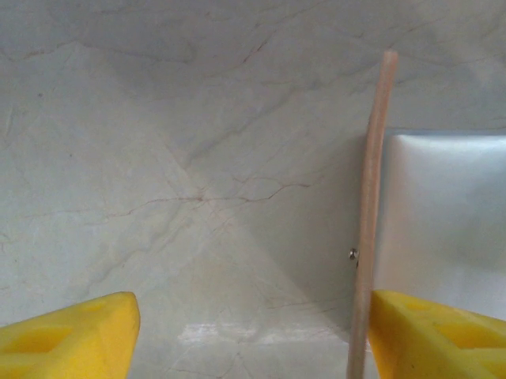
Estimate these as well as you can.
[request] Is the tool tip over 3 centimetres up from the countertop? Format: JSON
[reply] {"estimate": true}
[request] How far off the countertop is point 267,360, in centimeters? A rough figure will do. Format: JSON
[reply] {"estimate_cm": 0}
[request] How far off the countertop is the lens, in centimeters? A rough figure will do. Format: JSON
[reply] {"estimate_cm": 15}
